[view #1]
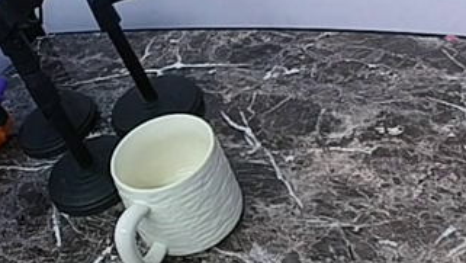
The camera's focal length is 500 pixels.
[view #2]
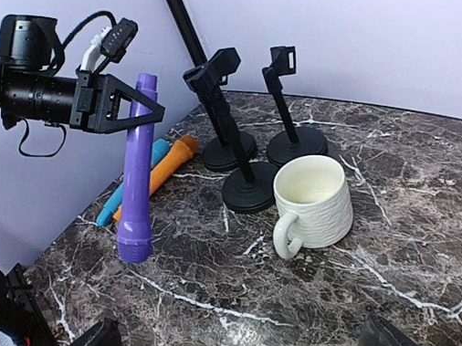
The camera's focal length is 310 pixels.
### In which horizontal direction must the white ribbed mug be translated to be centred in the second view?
Left.

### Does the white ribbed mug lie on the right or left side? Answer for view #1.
Left.

